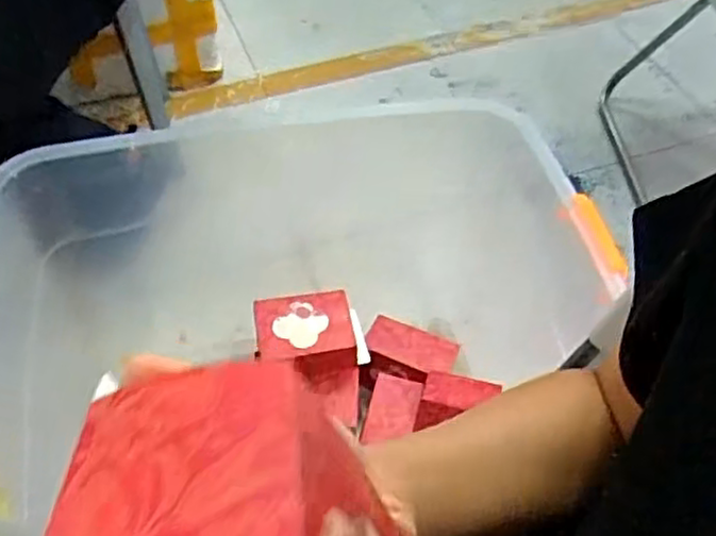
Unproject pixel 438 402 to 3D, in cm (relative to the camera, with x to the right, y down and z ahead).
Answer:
(10.3, 17.5, 94.7)

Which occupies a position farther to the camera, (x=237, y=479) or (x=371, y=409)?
(x=371, y=409)

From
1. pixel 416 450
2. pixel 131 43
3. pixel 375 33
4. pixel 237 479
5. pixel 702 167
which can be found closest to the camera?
pixel 237 479

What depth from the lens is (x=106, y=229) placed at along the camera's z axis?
970 millimetres

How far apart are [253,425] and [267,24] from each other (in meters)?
1.632

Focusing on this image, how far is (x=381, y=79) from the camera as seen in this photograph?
164.8cm

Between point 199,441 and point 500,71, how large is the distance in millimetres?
1610

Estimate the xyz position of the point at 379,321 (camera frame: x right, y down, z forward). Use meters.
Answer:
(0.029, 0.079, 1.060)

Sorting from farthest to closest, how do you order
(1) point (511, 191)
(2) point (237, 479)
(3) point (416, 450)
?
(1) point (511, 191) → (3) point (416, 450) → (2) point (237, 479)

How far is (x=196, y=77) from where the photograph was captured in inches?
61.72

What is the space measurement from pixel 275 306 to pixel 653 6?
1310 mm

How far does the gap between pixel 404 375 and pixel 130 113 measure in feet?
2.867

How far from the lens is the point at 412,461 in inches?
11.90

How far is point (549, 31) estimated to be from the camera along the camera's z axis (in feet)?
5.904

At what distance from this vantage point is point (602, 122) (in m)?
1.570

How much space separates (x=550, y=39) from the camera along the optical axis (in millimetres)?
1773

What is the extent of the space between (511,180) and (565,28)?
0.762 metres

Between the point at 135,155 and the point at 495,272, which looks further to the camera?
the point at 495,272

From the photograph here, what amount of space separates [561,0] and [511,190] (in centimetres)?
81.8

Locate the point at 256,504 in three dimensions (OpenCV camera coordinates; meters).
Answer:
(-0.023, 0.054, 0.164)

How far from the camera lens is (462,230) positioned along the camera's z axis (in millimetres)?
1277

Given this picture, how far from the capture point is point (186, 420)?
200 mm

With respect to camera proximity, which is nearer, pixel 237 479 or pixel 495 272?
pixel 237 479
